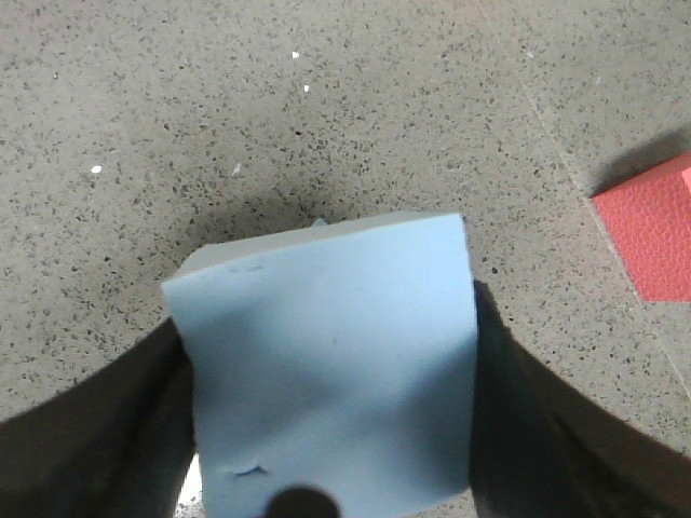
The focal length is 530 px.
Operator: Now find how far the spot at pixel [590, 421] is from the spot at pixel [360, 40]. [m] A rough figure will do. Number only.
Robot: 0.23
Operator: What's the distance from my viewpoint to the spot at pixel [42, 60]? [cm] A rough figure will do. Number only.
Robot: 24
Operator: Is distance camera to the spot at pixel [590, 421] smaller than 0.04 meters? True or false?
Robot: false
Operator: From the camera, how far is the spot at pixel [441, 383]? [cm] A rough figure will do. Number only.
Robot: 11
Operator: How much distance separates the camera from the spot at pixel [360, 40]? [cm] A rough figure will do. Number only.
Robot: 27
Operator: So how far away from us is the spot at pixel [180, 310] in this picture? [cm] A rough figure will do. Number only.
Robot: 10
